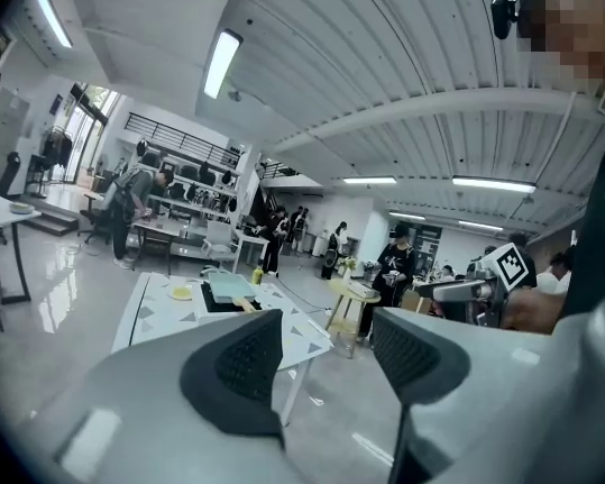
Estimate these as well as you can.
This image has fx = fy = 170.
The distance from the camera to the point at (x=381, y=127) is 1.92 meters.
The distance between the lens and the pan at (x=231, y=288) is 0.71 meters.
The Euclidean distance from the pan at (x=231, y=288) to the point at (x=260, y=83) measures 2.54 meters.
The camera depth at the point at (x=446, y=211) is 3.77 meters.
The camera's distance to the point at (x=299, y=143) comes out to 2.88 meters.
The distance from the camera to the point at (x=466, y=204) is 2.99 meters.
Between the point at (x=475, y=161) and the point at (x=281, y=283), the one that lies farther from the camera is the point at (x=281, y=283).
